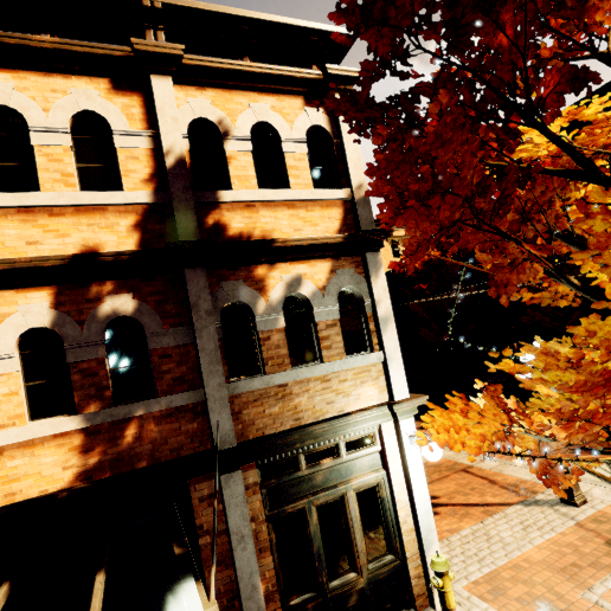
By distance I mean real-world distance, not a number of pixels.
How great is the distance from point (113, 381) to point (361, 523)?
451 cm

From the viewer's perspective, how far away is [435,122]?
4.88 meters

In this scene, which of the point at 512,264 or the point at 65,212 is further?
the point at 65,212

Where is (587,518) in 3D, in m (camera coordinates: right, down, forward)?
(5.84, 4.43, 7.99)

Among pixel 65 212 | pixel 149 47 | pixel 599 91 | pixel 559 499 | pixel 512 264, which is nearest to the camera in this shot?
pixel 512 264

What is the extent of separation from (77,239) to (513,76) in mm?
4999

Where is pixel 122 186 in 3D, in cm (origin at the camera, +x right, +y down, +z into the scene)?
(-257, -165, 526)

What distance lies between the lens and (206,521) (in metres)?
4.91

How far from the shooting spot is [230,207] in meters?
5.75

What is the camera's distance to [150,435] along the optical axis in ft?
15.8

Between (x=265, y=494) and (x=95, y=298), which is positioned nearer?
(x=95, y=298)

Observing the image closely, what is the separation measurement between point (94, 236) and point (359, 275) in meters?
4.05

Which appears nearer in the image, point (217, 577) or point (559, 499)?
point (217, 577)

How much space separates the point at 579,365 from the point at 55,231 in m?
5.84

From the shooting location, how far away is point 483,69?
3.67m

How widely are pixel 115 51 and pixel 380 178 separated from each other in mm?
4094

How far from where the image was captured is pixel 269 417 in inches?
214

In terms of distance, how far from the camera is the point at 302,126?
6.54 metres

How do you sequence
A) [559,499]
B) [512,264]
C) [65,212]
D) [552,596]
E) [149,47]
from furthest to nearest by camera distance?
[559,499]
[552,596]
[149,47]
[65,212]
[512,264]

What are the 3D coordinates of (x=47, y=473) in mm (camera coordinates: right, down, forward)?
(-3105, 2020, 4252)

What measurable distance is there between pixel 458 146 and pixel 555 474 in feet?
8.86

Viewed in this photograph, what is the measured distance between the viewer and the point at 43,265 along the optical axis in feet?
14.7

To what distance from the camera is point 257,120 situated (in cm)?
618
